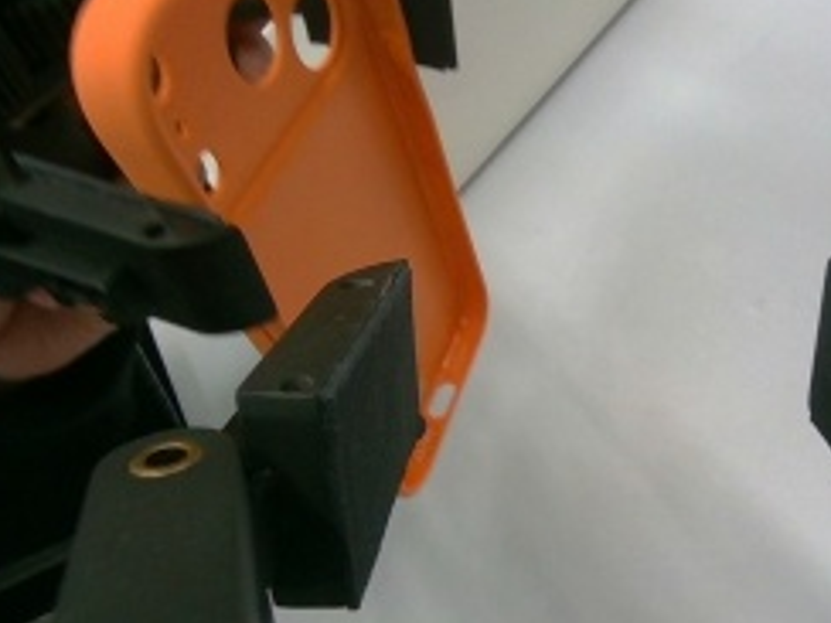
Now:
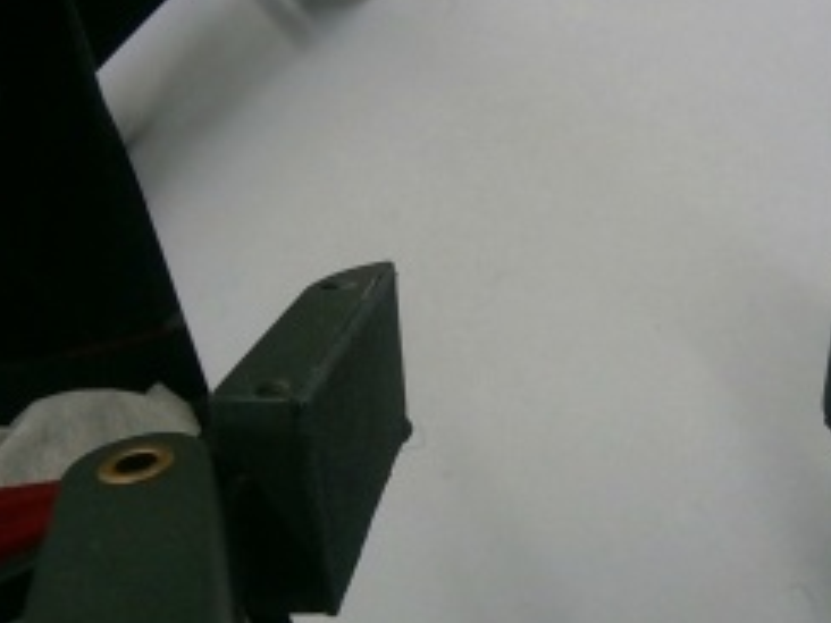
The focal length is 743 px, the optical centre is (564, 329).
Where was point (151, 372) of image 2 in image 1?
hidden
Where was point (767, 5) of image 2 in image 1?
[748, 397]
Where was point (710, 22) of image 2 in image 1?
[697, 402]
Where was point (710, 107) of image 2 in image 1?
[701, 508]
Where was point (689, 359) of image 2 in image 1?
out of view
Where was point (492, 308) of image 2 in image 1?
out of view
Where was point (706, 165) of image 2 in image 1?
[700, 578]
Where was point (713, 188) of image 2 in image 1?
[707, 607]
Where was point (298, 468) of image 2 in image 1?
on the gripper
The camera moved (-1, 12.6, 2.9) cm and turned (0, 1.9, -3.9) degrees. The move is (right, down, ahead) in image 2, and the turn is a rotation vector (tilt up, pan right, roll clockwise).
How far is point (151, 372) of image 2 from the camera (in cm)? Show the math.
In image 1: hidden, so can't triangulate
Estimated depth ≈ 38.9 cm
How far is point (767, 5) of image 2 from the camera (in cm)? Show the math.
In image 1: (748, 397)
Lens distortion: small
With the camera's turn undone = (748, 397) rotated by (0, -1.9, 3.9) degrees = (717, 408)
Shift in y = 408 - 5 = 403 px
Pixels from centre = 408 - 329 = 79 px
Depth = (focal length × move down - pixels from centre × move ahead) / shift = (743 × 12.6 - 79 × 2.9) / 403 = (9361.8 - 229.1) / 403 = 9132.7 / 403 = 22.7 cm
